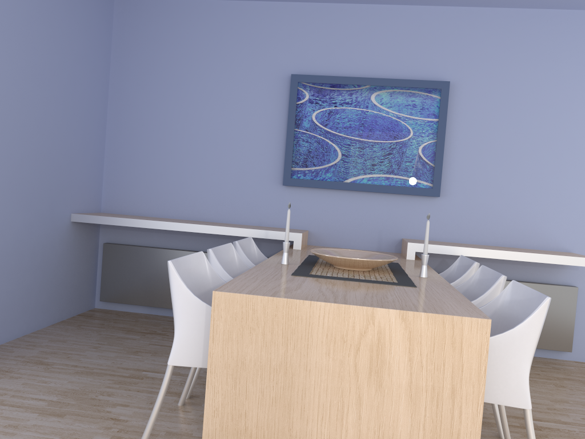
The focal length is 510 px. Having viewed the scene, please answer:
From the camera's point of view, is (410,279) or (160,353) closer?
(410,279)

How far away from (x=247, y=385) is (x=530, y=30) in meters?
3.54

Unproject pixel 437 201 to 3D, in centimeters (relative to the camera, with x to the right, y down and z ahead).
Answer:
(116, -14, 405)

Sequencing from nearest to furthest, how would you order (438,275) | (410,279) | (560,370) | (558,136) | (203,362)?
(203,362) < (410,279) < (438,275) < (560,370) < (558,136)

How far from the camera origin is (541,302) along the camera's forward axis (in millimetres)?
2084

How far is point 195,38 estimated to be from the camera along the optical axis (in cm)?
427

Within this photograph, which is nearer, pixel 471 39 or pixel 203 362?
pixel 203 362

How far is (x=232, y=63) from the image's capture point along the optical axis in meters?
4.23

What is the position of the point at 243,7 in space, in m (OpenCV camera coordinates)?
(-0.41, -1.76, 4.21)

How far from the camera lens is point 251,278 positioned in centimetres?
226

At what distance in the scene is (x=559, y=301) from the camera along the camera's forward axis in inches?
153

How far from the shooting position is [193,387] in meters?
2.66

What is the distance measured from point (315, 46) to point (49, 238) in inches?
99.9

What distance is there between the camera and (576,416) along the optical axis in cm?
282

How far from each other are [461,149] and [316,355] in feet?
8.91

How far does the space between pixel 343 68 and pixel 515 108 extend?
54.3 inches

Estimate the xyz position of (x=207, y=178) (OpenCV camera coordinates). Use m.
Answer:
(-0.72, -0.35, 4.29)

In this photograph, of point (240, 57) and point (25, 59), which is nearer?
point (25, 59)

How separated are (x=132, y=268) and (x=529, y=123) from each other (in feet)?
11.3

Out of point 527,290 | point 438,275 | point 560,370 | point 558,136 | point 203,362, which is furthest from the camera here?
point 558,136

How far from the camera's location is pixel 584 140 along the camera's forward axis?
12.8 ft

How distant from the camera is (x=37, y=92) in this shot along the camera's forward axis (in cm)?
344

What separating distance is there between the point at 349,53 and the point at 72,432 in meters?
3.29
